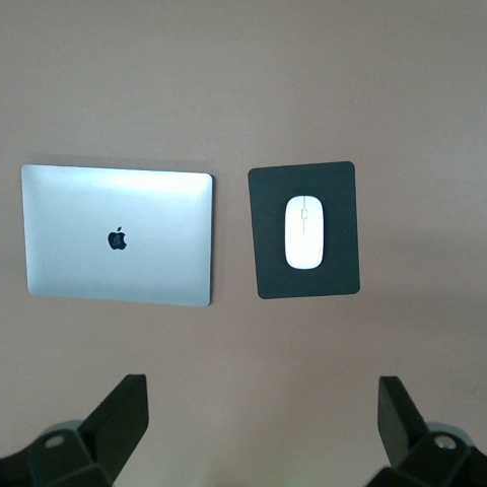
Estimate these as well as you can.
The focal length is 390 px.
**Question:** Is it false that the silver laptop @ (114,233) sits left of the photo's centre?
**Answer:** no

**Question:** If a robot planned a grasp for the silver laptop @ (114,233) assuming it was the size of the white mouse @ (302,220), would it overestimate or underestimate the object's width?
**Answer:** underestimate

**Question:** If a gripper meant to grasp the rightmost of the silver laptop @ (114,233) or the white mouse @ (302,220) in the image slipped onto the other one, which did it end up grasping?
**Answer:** the silver laptop

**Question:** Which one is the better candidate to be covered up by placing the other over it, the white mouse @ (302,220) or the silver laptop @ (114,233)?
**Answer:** the white mouse

